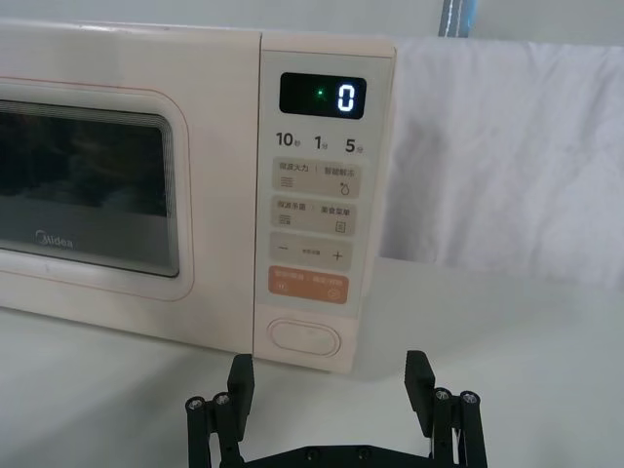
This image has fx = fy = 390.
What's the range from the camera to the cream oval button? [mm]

It's roughly 293 millimetres from the lens.

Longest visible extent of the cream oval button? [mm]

About 55 millimetres, I think.

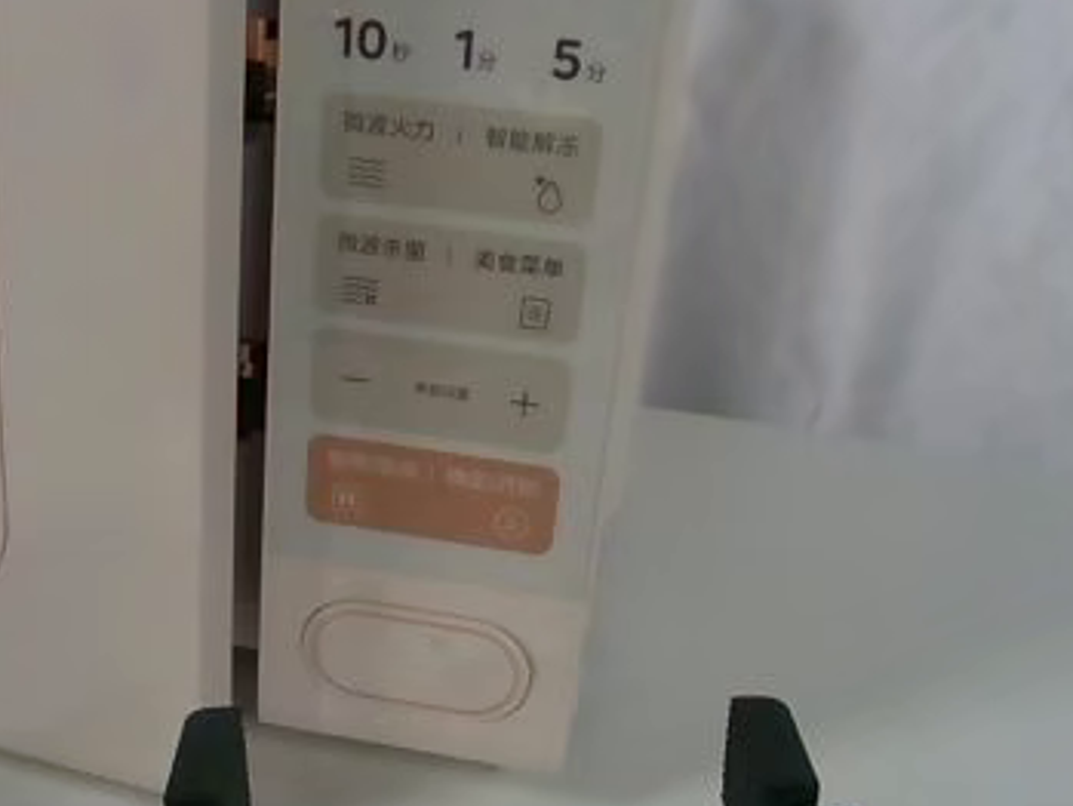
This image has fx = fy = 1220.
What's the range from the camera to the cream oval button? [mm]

It's roughly 296 millimetres from the lens.

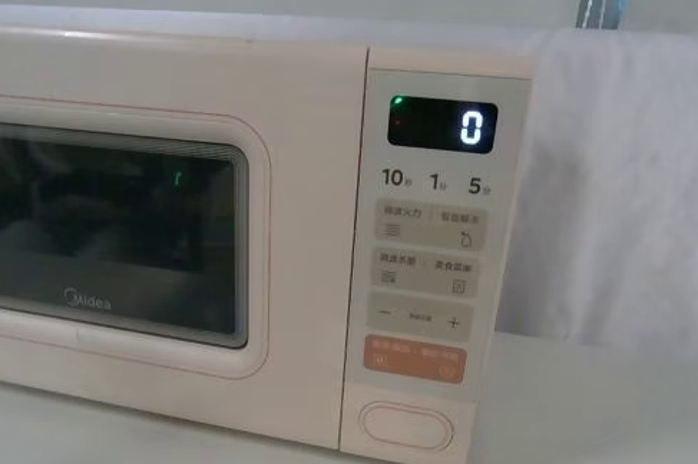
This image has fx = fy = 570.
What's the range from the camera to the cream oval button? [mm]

It's roughly 342 millimetres from the lens.

